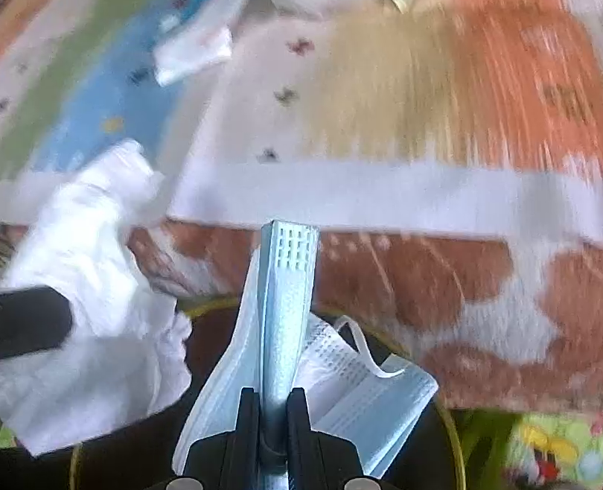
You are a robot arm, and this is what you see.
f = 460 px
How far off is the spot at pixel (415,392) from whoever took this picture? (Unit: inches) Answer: 5.7 inches
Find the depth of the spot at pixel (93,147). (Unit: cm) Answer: 32.3 centimeters
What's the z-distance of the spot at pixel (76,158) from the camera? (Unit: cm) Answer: 31.9 centimeters
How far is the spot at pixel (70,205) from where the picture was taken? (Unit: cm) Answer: 12.3 centimeters
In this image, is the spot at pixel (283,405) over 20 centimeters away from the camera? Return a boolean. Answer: false
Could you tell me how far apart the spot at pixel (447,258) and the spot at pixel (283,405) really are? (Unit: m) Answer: 0.153 meters
